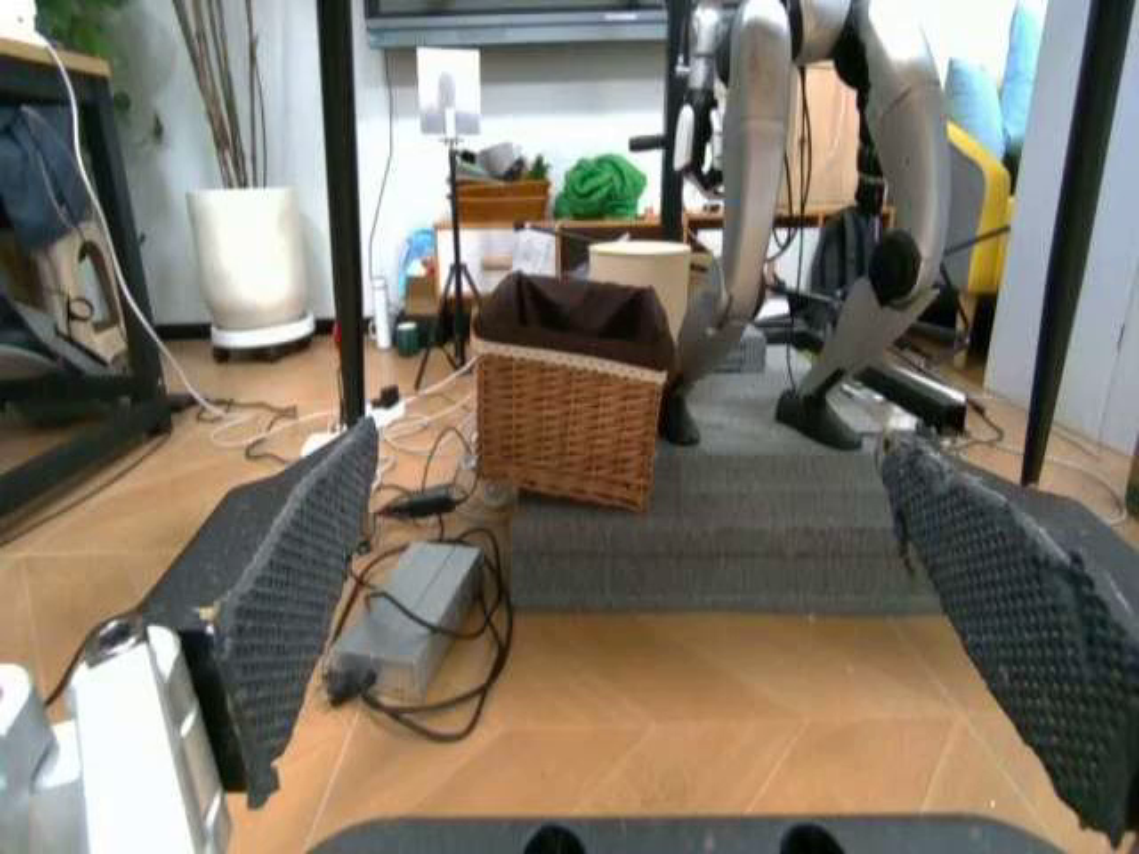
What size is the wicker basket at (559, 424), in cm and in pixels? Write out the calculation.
Real size ≈ 28.2 cm
Endpoints: (479, 413), (653, 439)
Apparent size = √((653 - 479)² + (439 - 413)²) = 176 px
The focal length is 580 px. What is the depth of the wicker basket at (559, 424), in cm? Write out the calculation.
Depth = focal length · real size / apparent size = 580 · 28.2 / 176 = 92.9 cm
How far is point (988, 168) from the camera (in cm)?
184.4
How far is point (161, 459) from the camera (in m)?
1.48
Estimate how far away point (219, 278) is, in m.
2.13
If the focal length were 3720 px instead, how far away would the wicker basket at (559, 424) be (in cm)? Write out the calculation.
Depth = focal length · real size / apparent size = 3720 · 28.2 / 176 = 596.0 cm
